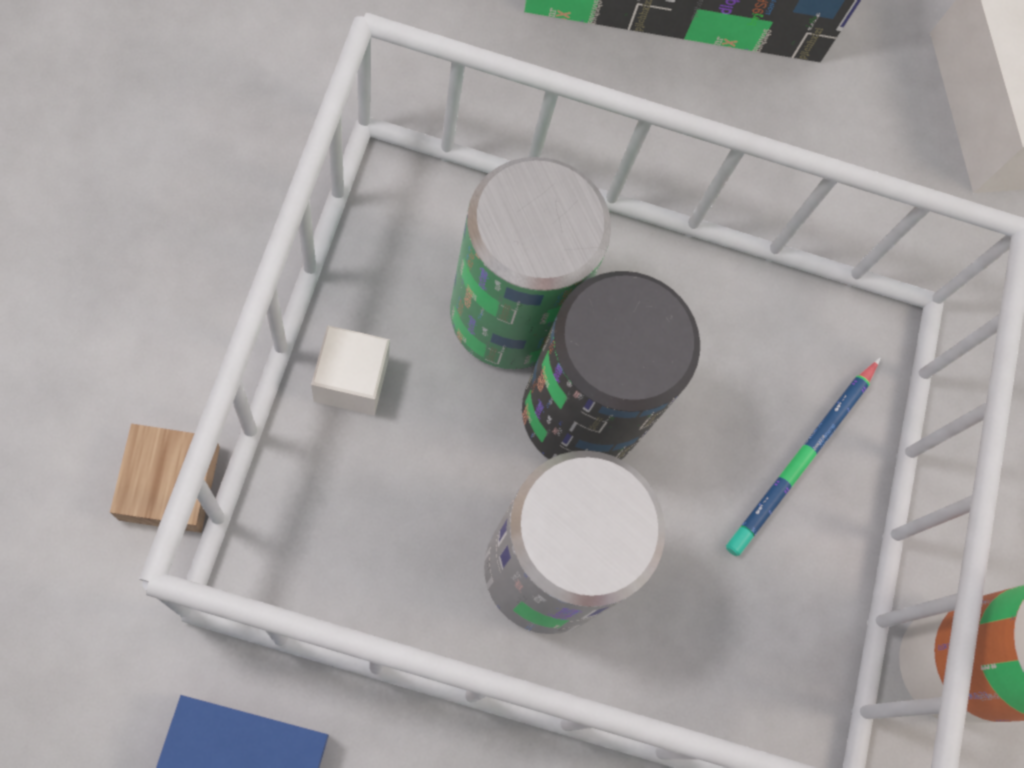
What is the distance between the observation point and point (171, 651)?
57.2cm

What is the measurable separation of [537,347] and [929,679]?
0.255m

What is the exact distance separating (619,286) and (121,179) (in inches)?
11.59

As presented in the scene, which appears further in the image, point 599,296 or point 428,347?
point 428,347

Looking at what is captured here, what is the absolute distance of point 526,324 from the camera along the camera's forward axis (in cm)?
56.6

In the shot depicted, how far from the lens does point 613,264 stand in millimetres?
662

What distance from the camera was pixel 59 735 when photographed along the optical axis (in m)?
0.555

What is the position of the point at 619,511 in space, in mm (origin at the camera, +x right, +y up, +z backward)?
(45, -53, -494)

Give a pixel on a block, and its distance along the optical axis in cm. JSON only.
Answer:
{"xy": [154, 476], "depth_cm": 57.6}

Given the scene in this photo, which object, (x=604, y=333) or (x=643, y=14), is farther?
(x=643, y=14)

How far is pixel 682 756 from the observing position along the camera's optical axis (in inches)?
20.75

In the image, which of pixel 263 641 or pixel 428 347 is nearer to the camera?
pixel 263 641

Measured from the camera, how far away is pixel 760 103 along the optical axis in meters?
0.706

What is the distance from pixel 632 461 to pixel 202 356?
0.767 feet

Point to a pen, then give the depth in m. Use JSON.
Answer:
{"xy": [800, 461], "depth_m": 0.631}

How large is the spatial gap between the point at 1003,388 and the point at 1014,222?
0.087 meters

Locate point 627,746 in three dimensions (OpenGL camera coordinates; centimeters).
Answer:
(5.6, -17.6, -57.3)

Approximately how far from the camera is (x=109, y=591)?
1.894 feet

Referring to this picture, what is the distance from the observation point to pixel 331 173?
0.617 m
